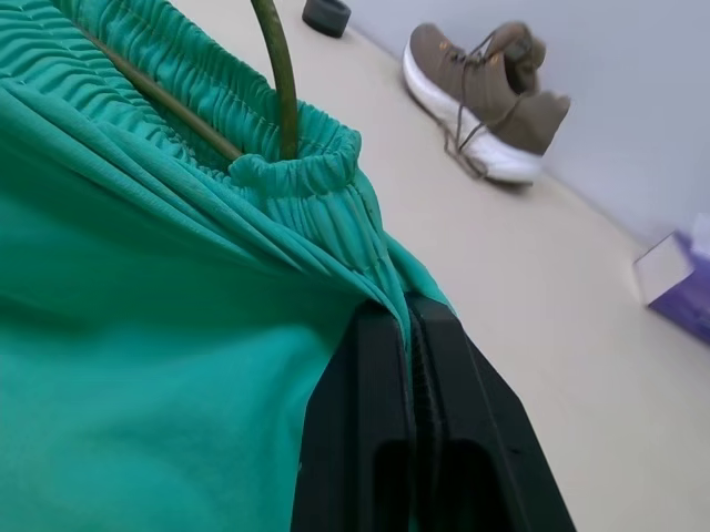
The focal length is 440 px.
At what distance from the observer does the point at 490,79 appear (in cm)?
49.0

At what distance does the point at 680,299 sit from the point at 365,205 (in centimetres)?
51.6

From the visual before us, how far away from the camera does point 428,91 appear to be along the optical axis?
0.55 metres

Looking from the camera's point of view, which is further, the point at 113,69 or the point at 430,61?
the point at 430,61

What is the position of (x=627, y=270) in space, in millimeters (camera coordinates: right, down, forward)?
(335, 6, 522)

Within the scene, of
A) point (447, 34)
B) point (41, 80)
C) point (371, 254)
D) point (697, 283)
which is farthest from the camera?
point (447, 34)

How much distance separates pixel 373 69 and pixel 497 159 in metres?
0.23

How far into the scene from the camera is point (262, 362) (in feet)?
0.31

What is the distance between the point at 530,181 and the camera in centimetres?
49.6

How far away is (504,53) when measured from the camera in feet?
1.62

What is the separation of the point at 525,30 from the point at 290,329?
516 millimetres

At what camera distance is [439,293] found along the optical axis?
8.6cm

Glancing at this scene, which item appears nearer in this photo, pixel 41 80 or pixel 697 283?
pixel 41 80

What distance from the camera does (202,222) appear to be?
0.09 metres

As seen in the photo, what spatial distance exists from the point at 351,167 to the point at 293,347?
4.0 cm

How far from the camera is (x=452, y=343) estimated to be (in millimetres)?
73

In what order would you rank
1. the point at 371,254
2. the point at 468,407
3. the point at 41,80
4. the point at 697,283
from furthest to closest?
the point at 697,283
the point at 41,80
the point at 371,254
the point at 468,407

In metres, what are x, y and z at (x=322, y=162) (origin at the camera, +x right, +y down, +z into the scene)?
(-0.006, -0.021, 0.088)

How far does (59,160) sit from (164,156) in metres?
0.02

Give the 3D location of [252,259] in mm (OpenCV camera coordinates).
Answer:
(-20, -1, 90)

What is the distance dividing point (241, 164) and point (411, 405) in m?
0.07

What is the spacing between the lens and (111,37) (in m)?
0.13
